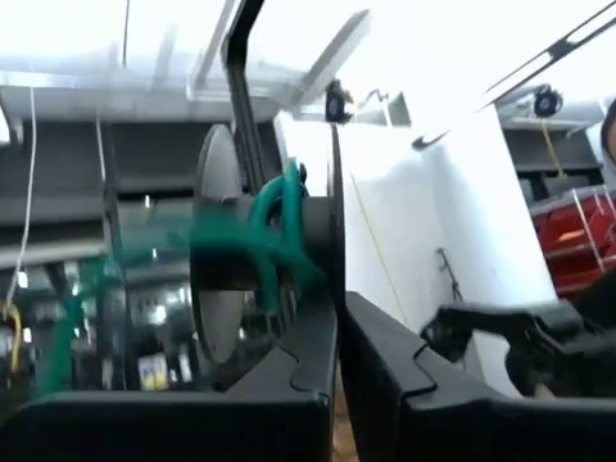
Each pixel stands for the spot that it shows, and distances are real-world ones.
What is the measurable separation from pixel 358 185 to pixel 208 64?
1.535 m

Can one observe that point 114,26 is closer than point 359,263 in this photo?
Yes

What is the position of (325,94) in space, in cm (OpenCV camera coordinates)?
(14.4, -117.9, 360.3)

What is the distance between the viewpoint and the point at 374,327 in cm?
7.9

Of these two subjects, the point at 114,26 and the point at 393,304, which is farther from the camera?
the point at 393,304

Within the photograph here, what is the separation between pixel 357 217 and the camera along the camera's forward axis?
351.1 cm

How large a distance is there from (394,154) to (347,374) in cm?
377.5

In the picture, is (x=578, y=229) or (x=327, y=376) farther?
(x=578, y=229)

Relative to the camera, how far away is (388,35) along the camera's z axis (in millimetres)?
3164

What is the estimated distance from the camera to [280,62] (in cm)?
319.6

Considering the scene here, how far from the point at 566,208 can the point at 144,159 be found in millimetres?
3611

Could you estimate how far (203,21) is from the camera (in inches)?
101.28

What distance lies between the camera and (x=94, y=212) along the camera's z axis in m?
3.120

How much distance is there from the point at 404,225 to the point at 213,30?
2.109 metres

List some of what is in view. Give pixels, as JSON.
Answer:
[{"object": "green cable", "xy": [272, 231]}, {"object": "grey spool", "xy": [217, 250]}]

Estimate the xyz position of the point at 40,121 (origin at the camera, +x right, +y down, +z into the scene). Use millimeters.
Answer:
(-2074, -850, 3109)

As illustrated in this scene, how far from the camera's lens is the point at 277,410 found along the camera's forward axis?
0.112 ft

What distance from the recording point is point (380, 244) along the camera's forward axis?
348.2 centimetres
